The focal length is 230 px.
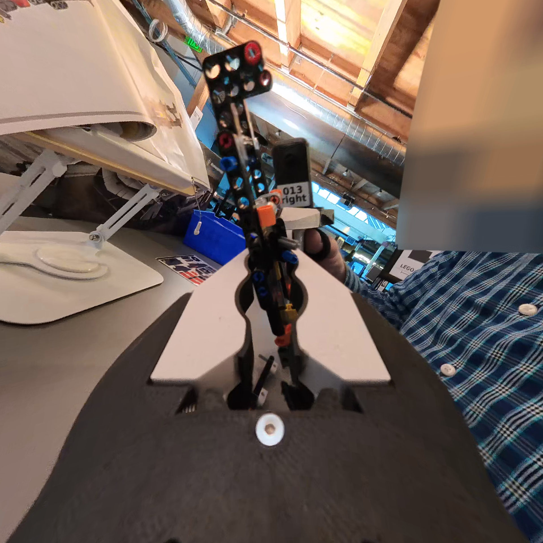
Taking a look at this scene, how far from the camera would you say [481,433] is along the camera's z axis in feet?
0.554

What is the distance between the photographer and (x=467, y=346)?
0.723 feet

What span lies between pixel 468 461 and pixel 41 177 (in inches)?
12.75

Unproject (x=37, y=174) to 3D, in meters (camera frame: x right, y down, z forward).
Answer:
(-0.215, -0.090, 0.209)

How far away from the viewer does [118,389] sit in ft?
0.198

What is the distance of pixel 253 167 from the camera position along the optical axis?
113 millimetres

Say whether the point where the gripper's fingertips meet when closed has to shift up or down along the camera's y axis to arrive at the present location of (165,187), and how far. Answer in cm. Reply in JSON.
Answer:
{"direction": "up", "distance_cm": 10.4}

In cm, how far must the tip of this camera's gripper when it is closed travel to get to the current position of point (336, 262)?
15.2

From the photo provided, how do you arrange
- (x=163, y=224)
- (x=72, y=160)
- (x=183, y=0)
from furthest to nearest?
(x=183, y=0) > (x=163, y=224) > (x=72, y=160)

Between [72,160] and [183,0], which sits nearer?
[72,160]

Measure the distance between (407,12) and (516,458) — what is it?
3.892 meters

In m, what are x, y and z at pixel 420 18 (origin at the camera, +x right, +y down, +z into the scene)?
(1.577, -2.683, 2.414)

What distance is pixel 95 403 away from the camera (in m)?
0.058

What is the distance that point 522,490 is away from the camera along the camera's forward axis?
0.139 m

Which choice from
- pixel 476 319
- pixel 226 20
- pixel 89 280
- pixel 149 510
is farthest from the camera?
pixel 226 20

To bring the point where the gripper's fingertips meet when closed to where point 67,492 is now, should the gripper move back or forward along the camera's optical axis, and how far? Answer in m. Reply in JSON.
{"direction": "back", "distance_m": 0.108}

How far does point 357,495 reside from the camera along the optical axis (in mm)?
41

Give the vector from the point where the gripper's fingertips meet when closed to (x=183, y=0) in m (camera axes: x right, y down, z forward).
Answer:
(-1.203, -3.686, 2.959)

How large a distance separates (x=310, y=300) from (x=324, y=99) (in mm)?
4473

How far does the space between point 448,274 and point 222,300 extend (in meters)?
0.347

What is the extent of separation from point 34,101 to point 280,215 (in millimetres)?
162

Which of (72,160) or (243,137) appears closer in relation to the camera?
(243,137)

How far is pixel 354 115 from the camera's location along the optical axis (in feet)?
11.875

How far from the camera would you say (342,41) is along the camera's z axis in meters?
3.203

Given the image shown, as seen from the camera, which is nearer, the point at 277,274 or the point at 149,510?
the point at 149,510

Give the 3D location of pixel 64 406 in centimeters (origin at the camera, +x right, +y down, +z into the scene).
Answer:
(-14.9, 9.7, 16.3)
